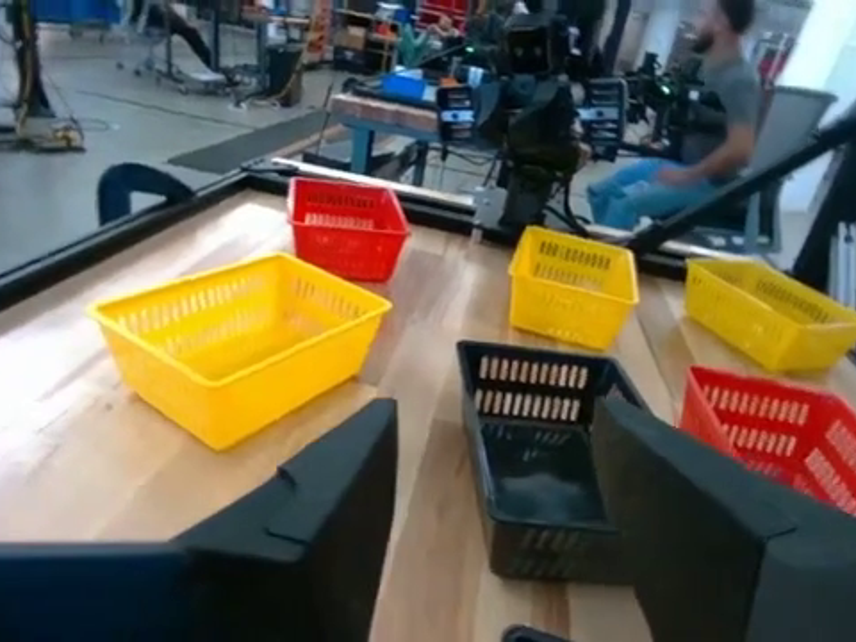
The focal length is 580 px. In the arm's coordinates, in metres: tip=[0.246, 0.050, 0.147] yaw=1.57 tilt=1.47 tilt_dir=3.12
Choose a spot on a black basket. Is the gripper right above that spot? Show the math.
Black basket: at (532, 389)
Where the gripper would land: below the picture
Gap right in the picture ≈ 0.072 m
Gap up in the picture ≈ 0.248 m
Picture right, in the arm's axes = (cos(yaw), sin(yaw)) = (cos(1.57), sin(1.57)) = (0.001, 1.000)
Picture up, in the arm's axes = (-sin(yaw), cos(yaw)) = (-1.000, 0.001)
Move = gap right × picture right + gap up × picture up = 0.072 × (0.001, 1.000) + 0.248 × (-1.000, 0.001) = (-0.248, 0.072) m
New position = tip + move = (0.246, 0.050) + (-0.248, 0.072) = (-0.002, 0.122) m
Distance to move = √((-0.248)² + 0.072²) = 0.258 m
Lined up (within 0.02 m)? 0.258 ≥ 0.02, so no
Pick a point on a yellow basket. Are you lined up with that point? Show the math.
Yellow basket: at (239, 339)
Where the gripper would land: below the picture
Gap right in the picture ≈ -0.141 m
Gap up in the picture ≈ 0.292 m
Picture right, in the arm's axes = (cos(yaw), sin(yaw)) = (cos(1.57), sin(1.57)) = (0.001, 1.000)
Picture up, in the arm's axes = (-sin(yaw), cos(yaw)) = (-1.000, 0.001)
Move = gap right × picture right + gap up × picture up = -0.141 × (0.001, 1.000) + 0.292 × (-1.000, 0.001) = (-0.292, -0.141) m
New position = tip + move = (0.246, 0.050) + (-0.292, -0.141) = (-0.046, -0.091) m
Distance to move = √((-0.292)² + (-0.141)²) = 0.324 m
Lined up (within 0.02 m)? 0.324 ≥ 0.02, so no
